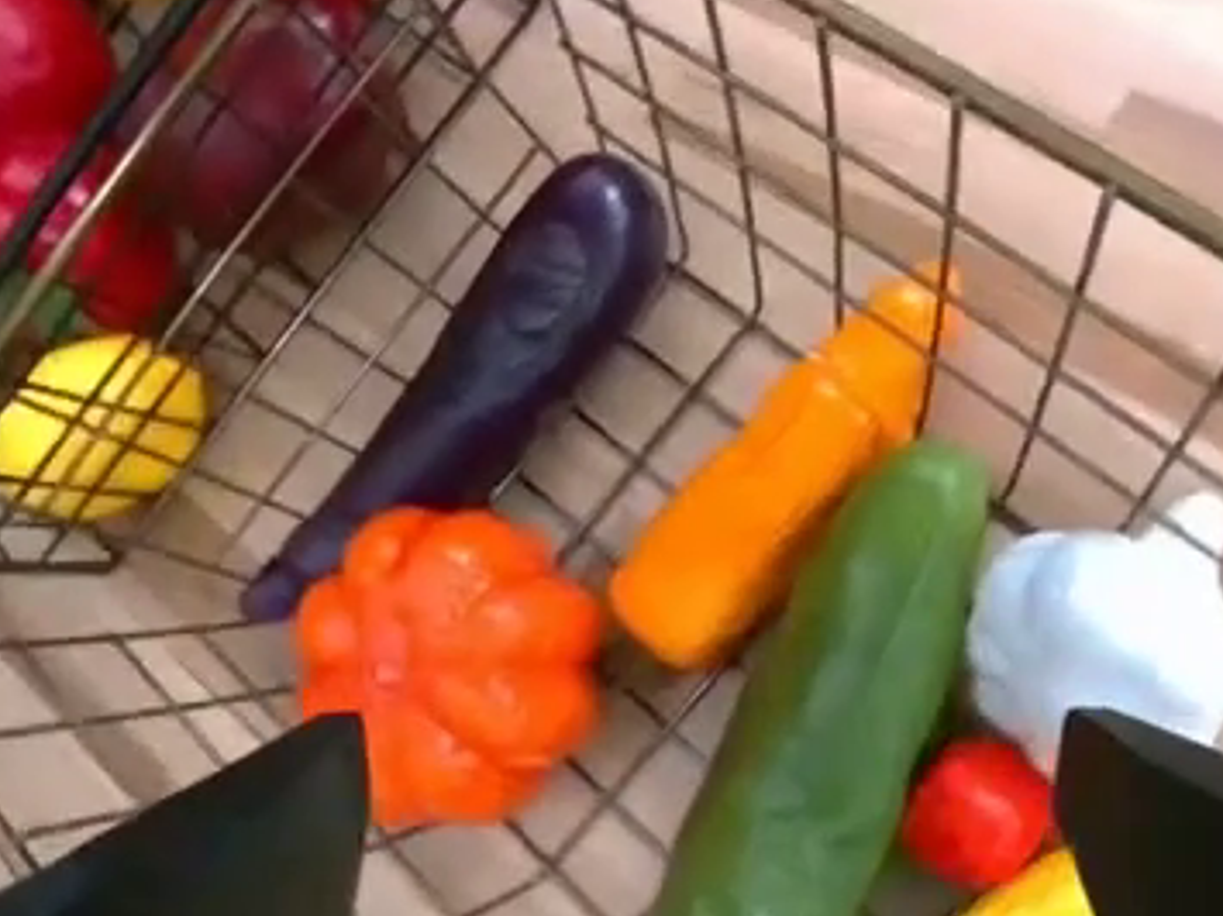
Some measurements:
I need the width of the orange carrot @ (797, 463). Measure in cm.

3 cm

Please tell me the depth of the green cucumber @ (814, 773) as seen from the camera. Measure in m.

0.25 m

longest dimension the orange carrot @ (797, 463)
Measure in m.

0.12 m

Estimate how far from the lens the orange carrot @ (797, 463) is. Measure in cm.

27 cm

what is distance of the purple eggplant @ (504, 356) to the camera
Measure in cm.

30 cm

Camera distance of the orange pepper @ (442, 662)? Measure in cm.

26 cm

